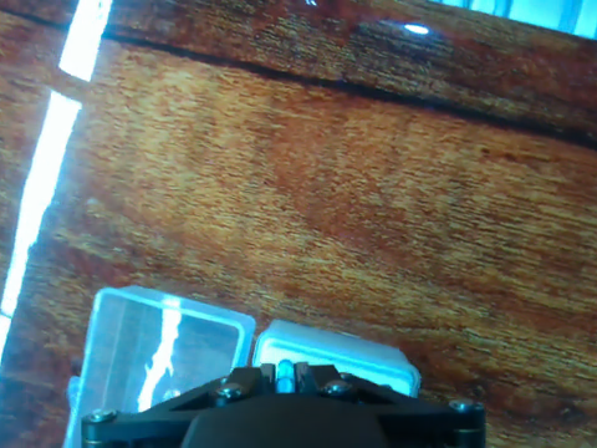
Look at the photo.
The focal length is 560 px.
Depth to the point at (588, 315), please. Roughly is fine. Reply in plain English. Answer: The distance between the lens and the point at (588, 315) is 13in.
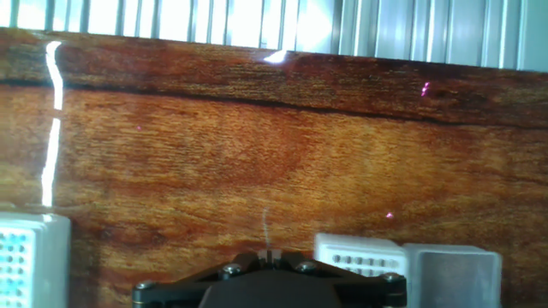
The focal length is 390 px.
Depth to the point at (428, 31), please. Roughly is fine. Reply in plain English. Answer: The distance between the lens and the point at (428, 31) is 17in.
